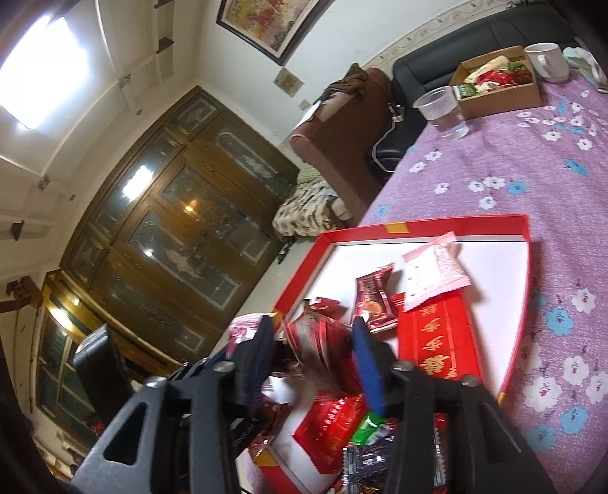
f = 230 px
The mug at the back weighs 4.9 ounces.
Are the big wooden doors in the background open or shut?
They look shut
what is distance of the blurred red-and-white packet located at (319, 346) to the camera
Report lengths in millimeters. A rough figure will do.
115 millimetres
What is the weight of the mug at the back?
The mug weighs 4.9 ounces.
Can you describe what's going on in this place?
A gripper is holding a wrapped item over a red-edged box of colourful packets in what looks like a living room. A purple floral cloth lies beneath the box, with a cardboard box, a clear cup and a mug farther back. Dark seating and large wooden doors with glass panels are in the background.
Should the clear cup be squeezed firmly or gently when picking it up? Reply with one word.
Gently
